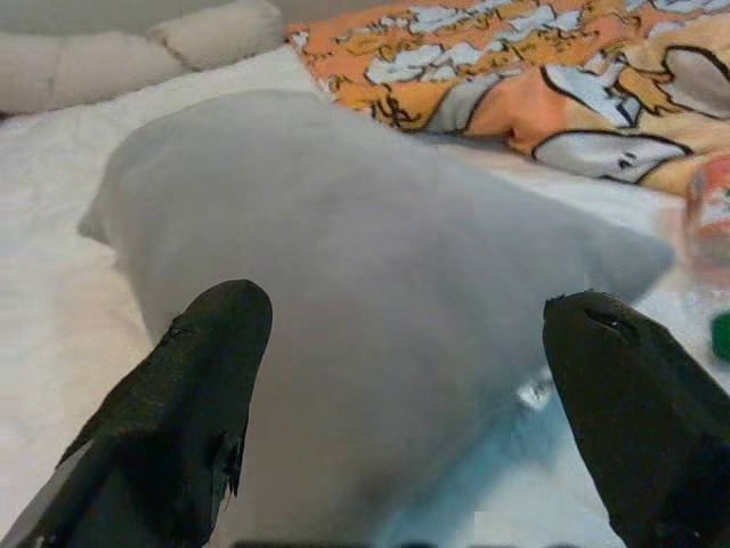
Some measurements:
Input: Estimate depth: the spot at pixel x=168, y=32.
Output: 1.056 m
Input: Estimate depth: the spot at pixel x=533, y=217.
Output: 0.228 m
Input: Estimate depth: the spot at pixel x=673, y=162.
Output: 0.420 m
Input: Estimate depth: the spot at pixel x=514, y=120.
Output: 0.490 m
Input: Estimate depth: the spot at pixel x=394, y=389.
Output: 0.184 m
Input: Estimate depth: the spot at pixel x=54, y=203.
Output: 0.660 m
